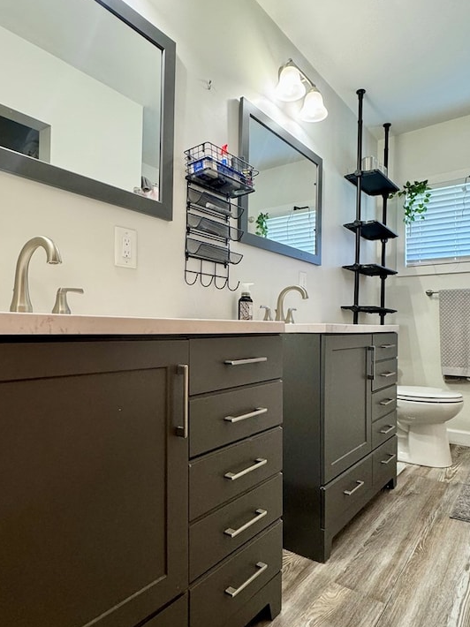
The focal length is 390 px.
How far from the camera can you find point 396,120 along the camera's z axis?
9.90 feet

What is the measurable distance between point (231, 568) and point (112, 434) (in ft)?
1.76

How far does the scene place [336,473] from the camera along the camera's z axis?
149cm

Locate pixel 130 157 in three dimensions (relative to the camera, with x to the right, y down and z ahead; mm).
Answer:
(-348, -520, 1352)

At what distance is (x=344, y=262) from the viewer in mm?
2698

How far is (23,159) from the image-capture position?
1.04 m

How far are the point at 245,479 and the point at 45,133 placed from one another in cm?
108

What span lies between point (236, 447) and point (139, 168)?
98 cm

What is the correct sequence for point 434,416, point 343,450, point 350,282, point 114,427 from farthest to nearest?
point 350,282
point 434,416
point 343,450
point 114,427

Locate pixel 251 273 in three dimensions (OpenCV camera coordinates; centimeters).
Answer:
(8, -18, 183)

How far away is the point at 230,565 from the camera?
96 centimetres

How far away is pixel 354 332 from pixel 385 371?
48 cm

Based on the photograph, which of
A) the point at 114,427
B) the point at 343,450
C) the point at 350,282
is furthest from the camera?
the point at 350,282

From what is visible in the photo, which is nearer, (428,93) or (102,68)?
(102,68)

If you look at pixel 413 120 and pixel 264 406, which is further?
pixel 413 120

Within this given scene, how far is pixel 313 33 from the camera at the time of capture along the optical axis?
7.04ft

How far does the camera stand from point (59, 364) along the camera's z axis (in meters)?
0.64

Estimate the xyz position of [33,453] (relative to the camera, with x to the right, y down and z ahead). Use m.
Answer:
(-0.31, 0.22, 0.61)

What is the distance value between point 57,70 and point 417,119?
2740mm

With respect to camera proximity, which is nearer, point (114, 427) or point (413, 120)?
point (114, 427)

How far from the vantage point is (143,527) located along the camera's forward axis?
2.48 feet

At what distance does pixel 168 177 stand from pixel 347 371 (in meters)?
1.02

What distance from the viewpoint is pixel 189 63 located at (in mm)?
1554
